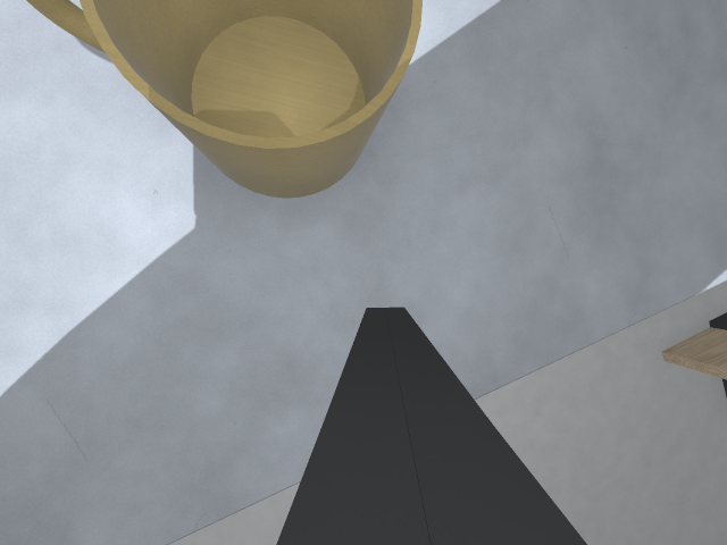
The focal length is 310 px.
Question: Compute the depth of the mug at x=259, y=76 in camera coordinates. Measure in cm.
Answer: 15.6 cm

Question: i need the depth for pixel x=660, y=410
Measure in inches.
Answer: 46.4 in

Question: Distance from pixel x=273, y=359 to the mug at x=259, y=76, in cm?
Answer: 14.5 cm

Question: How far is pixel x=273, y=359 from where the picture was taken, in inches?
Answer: 6.7 in

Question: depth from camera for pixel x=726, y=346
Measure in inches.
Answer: 42.1 in

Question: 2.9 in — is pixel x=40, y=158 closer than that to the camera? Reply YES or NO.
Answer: NO

